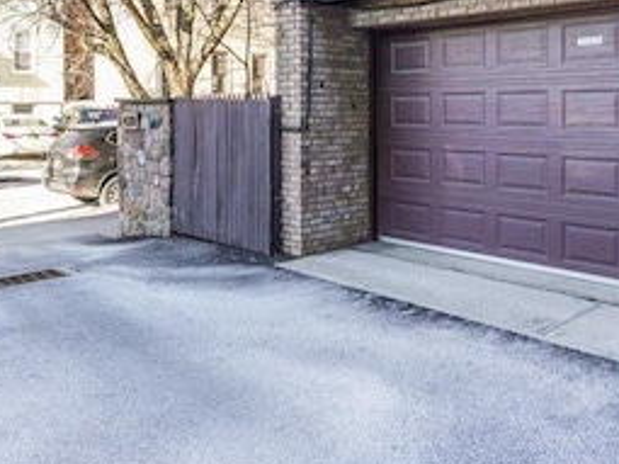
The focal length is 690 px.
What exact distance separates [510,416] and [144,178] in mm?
6006

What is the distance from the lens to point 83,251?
25.0 ft

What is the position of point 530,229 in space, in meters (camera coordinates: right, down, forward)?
(1.95, -0.02, 5.91)

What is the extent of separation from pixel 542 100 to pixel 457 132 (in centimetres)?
95

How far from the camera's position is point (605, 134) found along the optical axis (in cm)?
520

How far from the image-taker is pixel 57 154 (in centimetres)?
1149

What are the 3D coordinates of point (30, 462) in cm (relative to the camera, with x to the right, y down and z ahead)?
(-112, 92, 326)

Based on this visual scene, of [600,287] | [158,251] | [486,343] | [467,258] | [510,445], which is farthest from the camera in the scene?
[158,251]

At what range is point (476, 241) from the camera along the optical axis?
251 inches

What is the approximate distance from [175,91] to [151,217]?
168 cm

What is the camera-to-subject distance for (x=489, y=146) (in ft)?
20.0

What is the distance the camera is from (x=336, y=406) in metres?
3.61

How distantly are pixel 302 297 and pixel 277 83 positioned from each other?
231 cm

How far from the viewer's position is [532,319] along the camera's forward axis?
186 inches

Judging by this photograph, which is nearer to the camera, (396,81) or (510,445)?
(510,445)

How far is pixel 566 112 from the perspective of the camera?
5.42 m

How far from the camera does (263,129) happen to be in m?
6.90

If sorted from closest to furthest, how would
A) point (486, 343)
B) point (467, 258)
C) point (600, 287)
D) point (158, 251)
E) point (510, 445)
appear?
point (510, 445) → point (486, 343) → point (600, 287) → point (467, 258) → point (158, 251)

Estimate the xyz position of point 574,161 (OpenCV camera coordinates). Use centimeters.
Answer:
(220, -58, 544)

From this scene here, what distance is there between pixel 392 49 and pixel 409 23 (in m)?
0.59

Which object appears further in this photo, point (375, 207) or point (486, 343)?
point (375, 207)

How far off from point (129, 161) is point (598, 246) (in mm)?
5483

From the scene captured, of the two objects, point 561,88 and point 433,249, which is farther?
point 433,249
